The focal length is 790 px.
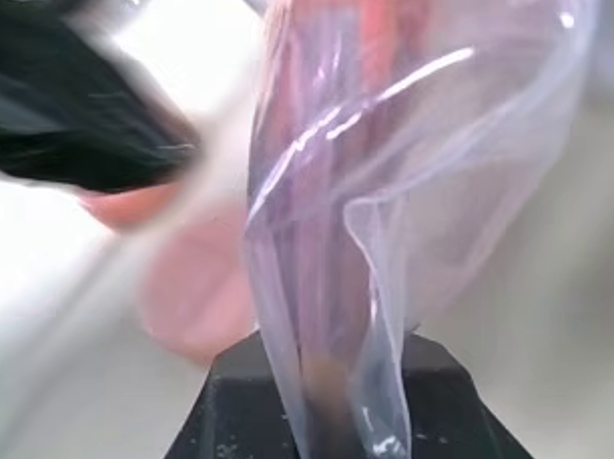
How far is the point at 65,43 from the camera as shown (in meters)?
0.149

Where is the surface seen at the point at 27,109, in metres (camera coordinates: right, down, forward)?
(-0.050, -0.021, 0.139)

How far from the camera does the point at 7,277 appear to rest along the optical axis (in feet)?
1.156

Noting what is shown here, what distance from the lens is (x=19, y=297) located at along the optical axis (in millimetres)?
339

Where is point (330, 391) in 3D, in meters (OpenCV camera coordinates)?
(0.002, 0.015, 0.070)

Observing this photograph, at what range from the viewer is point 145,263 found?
11.98 inches

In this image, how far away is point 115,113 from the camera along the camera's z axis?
0.138m

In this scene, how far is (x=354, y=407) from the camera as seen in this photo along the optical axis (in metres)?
0.069

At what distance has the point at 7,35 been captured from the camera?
5.92 inches

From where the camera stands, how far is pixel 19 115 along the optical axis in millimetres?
139

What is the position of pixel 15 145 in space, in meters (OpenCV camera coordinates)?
(-0.053, -0.015, 0.141)

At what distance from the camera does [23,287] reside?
0.341 meters
